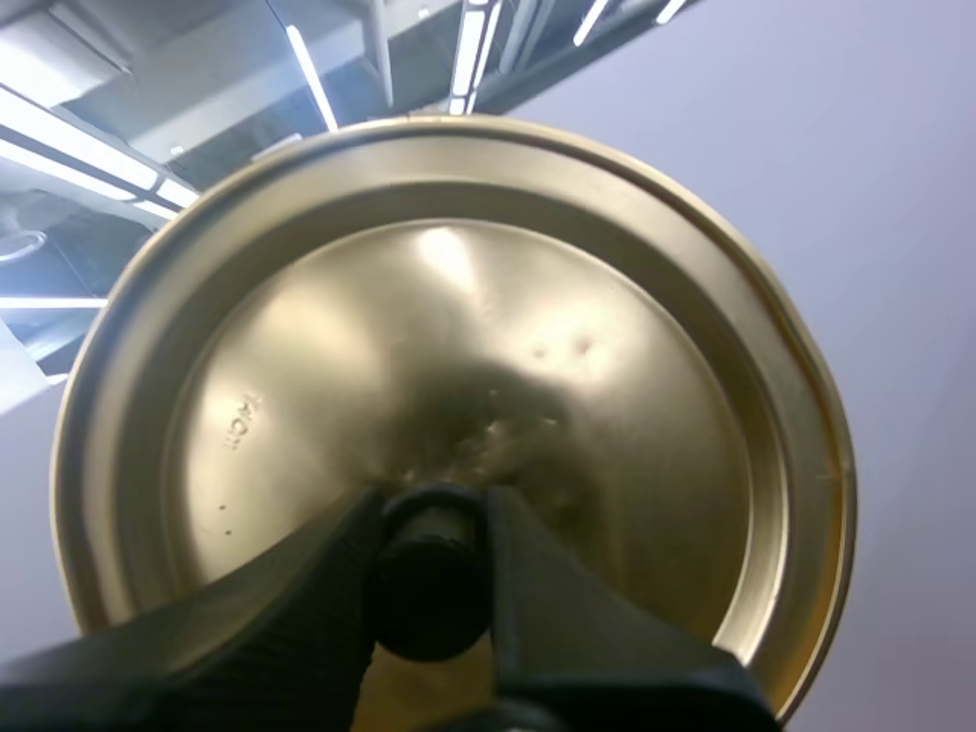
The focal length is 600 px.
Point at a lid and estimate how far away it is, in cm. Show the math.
Pixel: (476, 301)
Endpoints: (86, 348), (850, 445)
Size in pixels = sqrt((850 - 86)^2 + (445 - 348)^2) = 770 px
Physical size ≈ 18.4 cm
Depth = focal length * physical size / size in pixels = 600 * 18.4 / 770 = 14.3 cm
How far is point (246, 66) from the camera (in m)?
2.821
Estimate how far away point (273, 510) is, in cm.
14.9
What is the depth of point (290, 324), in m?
0.149
